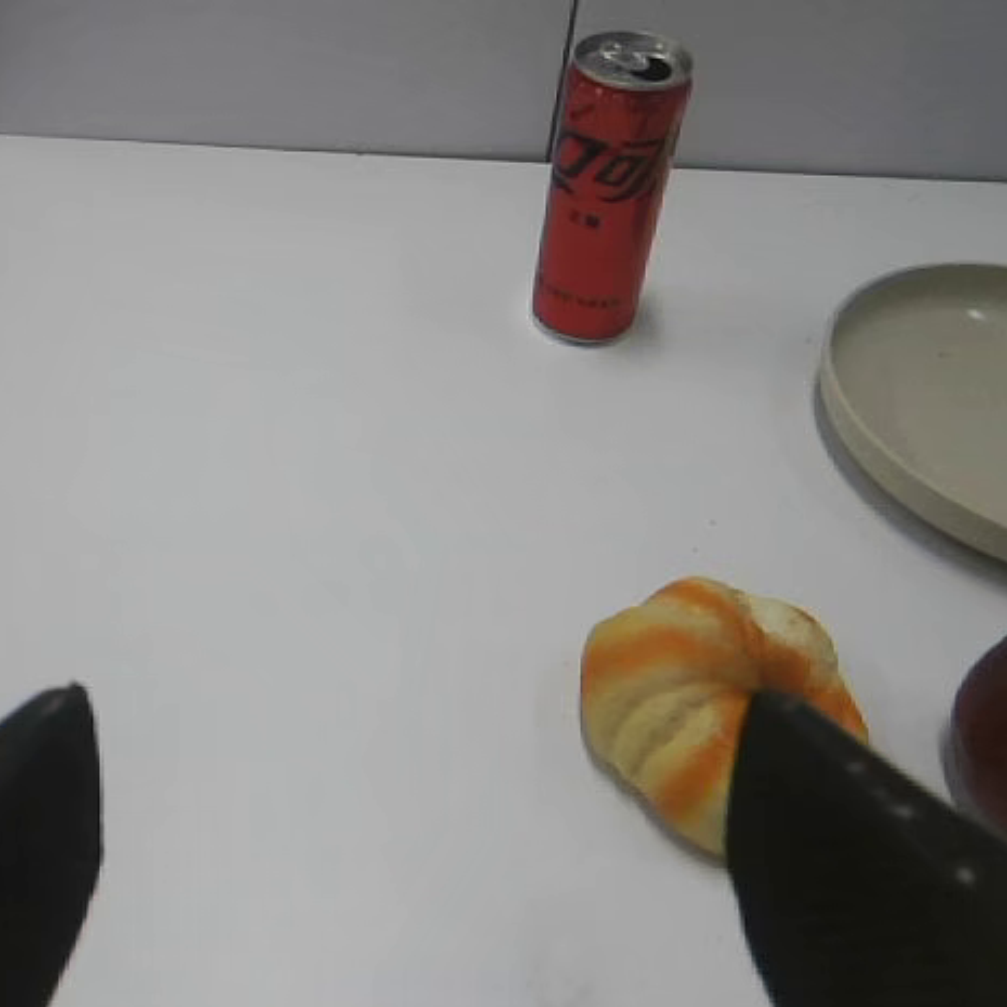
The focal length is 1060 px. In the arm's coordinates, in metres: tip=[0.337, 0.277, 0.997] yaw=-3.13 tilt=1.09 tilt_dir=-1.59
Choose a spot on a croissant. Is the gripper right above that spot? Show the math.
Croissant: pixel (709, 704)
Where the gripper would land: below the image
Offset right in the image ≈ 0.100 m
Offset up in the image ≈ 0.109 m
Image right, in the arm's axes = (cos(yaw), sin(yaw)) = (cos(-3.13), sin(-3.13)) = (-1.000, -0.012)
Image up, in the arm's axes = (-sin(yaw), cos(yaw)) = (0.012, -1.000)
Move = offset right × image right + offset up × image up = 0.100 × (-1.000, -0.012) + 0.109 × (0.012, -1.000) = (-0.099, -0.110) m
Target = tip + move = (0.337, 0.277) + (-0.099, -0.110) = (0.238, 0.167) m
Distance to move = √((-0.099)² + (-0.110)²) = 0.148 m
Lined up (within 0.02 m)? 0.148 ≥ 0.02, so no
